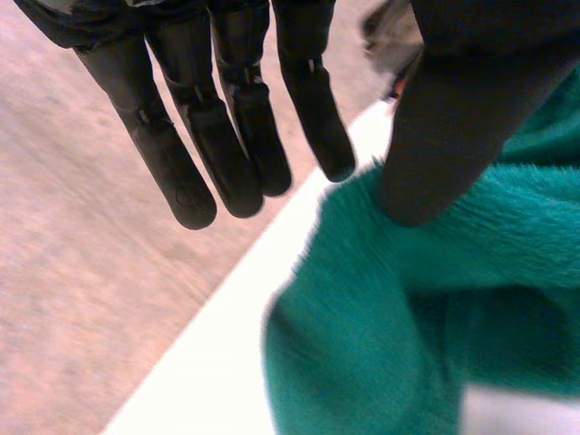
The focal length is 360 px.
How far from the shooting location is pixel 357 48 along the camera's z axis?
101.5 centimetres

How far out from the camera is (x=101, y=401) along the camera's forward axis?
54.3 cm

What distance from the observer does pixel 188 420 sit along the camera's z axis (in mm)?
365

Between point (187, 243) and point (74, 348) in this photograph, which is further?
point (187, 243)

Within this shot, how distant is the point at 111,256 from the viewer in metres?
0.588

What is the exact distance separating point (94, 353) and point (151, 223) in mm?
226

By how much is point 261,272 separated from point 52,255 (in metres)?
0.324

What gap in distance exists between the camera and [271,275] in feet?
1.665

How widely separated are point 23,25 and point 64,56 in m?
0.069

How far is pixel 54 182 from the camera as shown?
564 millimetres

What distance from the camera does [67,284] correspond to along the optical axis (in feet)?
1.796

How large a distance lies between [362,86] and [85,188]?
0.753m

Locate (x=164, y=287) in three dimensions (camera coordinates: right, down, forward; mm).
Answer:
(-222, 118, 622)

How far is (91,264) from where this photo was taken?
570 mm

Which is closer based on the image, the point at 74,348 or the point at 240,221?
the point at 74,348

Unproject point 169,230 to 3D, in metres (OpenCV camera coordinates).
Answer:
(-0.220, 0.018, 0.646)

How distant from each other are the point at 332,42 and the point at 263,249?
644 millimetres

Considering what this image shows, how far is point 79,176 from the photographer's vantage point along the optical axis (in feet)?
1.915

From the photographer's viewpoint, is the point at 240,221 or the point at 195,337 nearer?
the point at 195,337

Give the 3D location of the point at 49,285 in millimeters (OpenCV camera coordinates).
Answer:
(-367, 99, 535)

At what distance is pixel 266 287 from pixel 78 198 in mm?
352
